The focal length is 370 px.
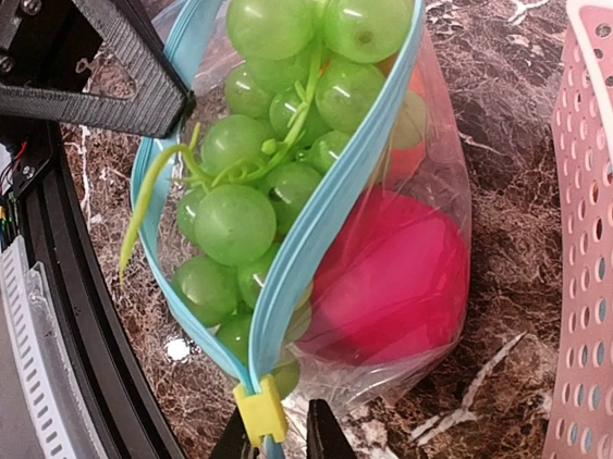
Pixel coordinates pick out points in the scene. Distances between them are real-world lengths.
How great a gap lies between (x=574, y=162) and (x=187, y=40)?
0.163m

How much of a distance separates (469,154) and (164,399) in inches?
8.75

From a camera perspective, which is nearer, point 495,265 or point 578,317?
point 578,317

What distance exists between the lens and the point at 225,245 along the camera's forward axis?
0.267 ft

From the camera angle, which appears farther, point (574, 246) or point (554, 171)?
point (554, 171)

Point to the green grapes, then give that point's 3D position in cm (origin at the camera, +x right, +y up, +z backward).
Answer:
[260, 128], at (-1.1, 2.5, -9.0)

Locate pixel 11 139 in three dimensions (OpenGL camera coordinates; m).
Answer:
(-0.328, 0.101, -0.317)

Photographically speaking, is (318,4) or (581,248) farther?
(581,248)

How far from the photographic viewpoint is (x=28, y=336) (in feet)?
0.783

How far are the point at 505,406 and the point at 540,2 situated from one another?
0.910 feet

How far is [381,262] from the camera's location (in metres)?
0.109

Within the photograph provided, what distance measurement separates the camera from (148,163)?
0.100m

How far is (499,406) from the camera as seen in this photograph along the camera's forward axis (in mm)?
144

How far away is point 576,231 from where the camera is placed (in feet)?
0.438

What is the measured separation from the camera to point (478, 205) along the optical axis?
180 mm

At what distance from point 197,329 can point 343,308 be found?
0.139ft

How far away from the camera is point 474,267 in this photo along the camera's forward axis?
17.0 cm

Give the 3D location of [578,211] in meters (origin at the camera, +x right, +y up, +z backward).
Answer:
(0.117, 0.007, -0.132)

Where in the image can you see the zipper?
(316,219)
